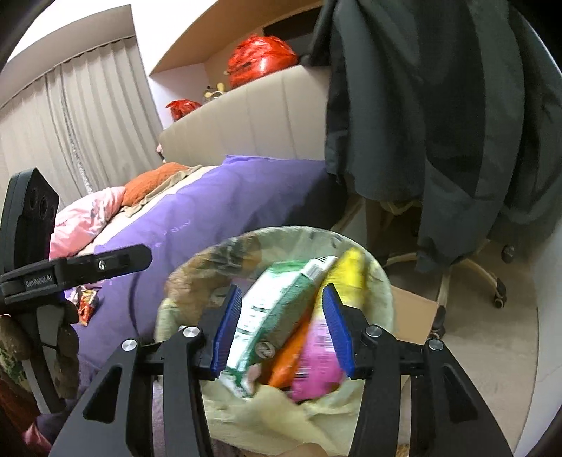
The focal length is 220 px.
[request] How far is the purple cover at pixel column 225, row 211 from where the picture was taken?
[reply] 47.7 cm
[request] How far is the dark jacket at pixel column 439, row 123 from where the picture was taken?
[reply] 23.5 cm
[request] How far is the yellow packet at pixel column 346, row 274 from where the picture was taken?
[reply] 16.4 cm
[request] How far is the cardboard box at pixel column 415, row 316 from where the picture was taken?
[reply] 35.2 cm
